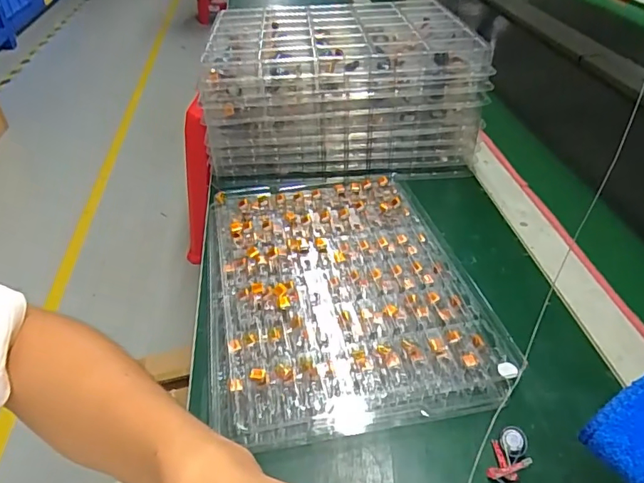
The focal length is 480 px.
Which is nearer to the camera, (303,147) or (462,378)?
(462,378)

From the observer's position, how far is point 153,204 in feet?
6.295

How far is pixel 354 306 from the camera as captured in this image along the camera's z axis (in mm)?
368

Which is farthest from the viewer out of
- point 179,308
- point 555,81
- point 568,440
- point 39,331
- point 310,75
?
point 179,308

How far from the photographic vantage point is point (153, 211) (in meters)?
1.880

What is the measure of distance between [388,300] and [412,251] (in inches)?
2.57

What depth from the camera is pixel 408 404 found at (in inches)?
12.31

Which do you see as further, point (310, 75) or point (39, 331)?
point (310, 75)

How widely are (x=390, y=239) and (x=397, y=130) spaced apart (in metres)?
0.143

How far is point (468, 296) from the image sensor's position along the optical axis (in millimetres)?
377

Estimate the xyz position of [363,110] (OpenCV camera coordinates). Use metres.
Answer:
(0.043, -0.136, 0.499)

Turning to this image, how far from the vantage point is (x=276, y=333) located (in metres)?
0.349

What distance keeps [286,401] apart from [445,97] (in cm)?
34.6

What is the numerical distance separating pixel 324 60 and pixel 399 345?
0.305 metres

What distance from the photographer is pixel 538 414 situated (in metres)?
0.318

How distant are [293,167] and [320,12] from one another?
23.1 cm

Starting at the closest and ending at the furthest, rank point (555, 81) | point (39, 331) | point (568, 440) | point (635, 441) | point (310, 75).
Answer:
point (635, 441)
point (568, 440)
point (39, 331)
point (310, 75)
point (555, 81)

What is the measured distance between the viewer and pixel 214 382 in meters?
0.334

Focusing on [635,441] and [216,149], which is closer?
[635,441]

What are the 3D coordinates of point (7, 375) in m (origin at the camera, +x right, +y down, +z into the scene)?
(-0.209, 0.089, 0.322)

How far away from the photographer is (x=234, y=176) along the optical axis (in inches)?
21.30

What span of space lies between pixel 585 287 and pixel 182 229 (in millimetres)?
1565

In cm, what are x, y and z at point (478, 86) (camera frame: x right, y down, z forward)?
(15.9, -15.8, 48.8)
